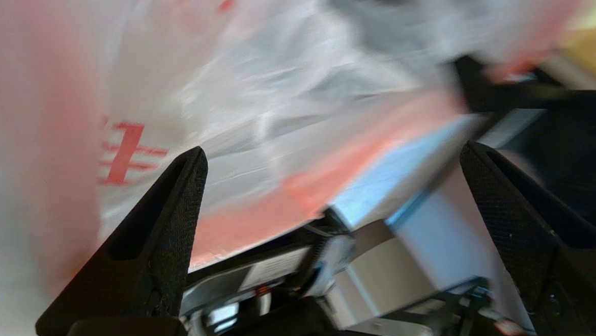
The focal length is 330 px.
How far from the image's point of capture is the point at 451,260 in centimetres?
123.0

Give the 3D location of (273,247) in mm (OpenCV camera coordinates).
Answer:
(-34, 106, 445)

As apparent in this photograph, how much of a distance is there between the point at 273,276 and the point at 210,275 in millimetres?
125

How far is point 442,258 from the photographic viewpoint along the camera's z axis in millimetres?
1262

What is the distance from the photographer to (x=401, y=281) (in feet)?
3.979

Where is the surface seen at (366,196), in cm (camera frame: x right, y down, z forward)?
(22.0, 9.0, 107.7)

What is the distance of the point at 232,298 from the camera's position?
0.484m

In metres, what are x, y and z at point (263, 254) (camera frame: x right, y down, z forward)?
(-0.046, 0.113, 0.436)

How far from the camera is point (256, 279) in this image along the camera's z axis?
1.556 ft

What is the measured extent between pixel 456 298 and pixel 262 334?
33.0cm

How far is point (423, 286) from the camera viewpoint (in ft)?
4.018

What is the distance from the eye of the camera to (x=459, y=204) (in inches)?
46.69

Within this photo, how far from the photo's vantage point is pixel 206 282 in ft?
1.307

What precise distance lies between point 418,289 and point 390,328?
0.836 metres

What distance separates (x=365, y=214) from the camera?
1203 mm
